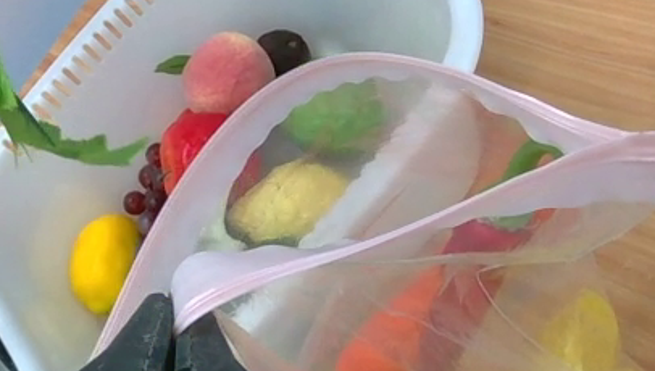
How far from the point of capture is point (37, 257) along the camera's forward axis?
0.512 m

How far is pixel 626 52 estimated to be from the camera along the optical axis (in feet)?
1.656

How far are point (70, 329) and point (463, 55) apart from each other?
324mm

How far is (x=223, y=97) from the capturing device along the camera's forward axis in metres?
0.513

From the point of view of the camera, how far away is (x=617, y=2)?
1.725 ft

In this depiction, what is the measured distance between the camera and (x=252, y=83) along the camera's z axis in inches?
20.34

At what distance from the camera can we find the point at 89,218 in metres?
0.551

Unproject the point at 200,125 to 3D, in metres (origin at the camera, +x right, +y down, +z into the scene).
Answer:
(-0.095, -0.045, 0.509)

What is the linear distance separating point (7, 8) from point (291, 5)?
1.327ft

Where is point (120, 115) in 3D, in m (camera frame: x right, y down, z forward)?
(-0.165, -0.056, 0.538)

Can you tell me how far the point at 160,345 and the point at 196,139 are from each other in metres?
0.392

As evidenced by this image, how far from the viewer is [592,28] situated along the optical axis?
52.3 cm

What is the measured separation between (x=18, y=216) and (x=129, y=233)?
0.287 ft

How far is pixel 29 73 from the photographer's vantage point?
0.811m

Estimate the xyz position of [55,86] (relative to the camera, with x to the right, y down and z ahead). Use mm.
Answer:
(-203, -75, 497)

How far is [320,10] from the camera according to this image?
548 mm

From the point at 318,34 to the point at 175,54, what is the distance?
0.382ft
